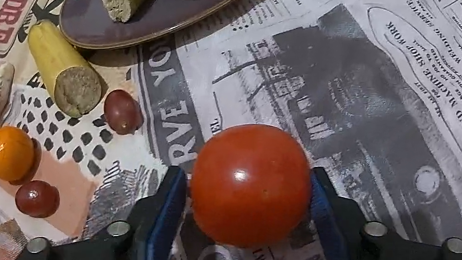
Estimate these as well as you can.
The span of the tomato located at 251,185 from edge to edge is 4.4 centimetres.
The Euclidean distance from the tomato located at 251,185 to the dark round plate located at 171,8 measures 15.3 centimetres.
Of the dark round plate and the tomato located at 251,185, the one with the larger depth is the dark round plate.
